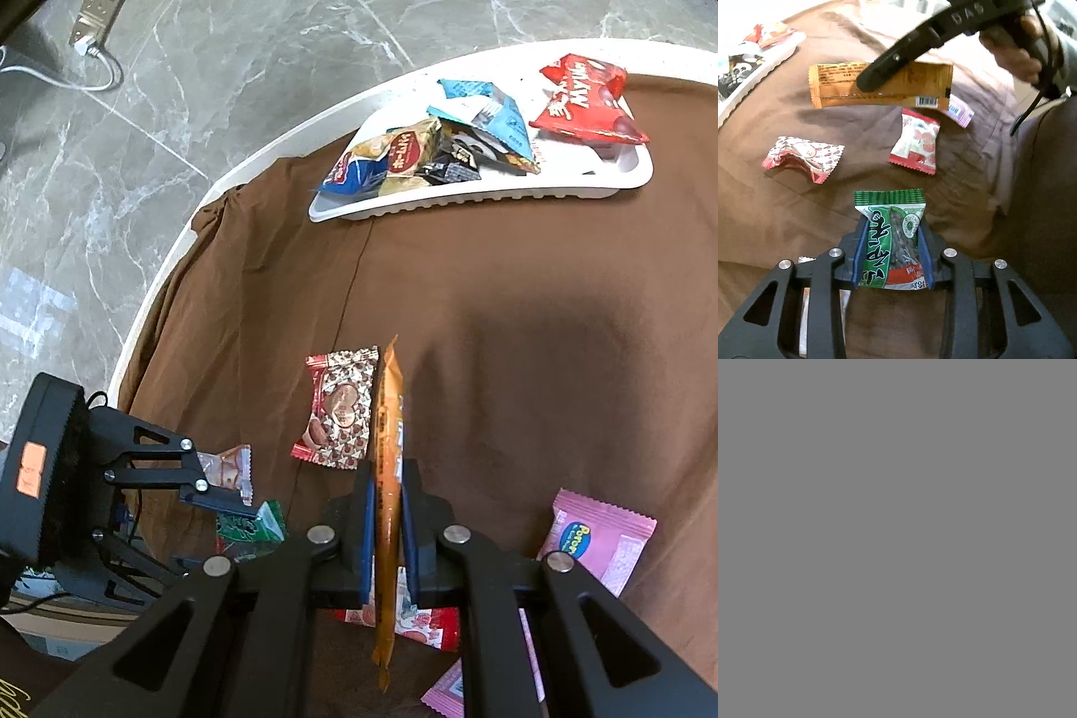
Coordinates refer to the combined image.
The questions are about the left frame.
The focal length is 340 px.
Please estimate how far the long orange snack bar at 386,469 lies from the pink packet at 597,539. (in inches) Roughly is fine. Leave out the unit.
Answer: 4
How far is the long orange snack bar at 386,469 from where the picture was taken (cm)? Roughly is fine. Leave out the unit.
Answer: 9
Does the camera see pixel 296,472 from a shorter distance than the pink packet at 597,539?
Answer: No
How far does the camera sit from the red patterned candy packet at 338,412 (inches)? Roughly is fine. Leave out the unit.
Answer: 8
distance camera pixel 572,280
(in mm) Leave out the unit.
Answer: 160
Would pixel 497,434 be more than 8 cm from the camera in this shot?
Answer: Yes
